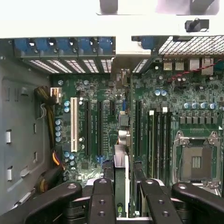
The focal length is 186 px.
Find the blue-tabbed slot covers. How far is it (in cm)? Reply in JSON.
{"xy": [62, 45], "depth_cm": 18.0}
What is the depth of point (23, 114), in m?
0.22
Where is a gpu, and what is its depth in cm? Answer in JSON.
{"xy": [121, 155], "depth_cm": 14.5}
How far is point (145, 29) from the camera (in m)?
0.15
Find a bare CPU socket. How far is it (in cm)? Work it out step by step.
Pixel: (195, 160)
Edge pixels: (173, 156), (220, 157)
Size in the image = √((220 − 173)² + (157 − 156)²) = 47 px
Physical size ≈ 7.6 cm
Depth = focal length × physical size ÷ size in the image = 186 × 7.6 ÷ 47 = 30.1 cm
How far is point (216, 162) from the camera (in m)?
0.30
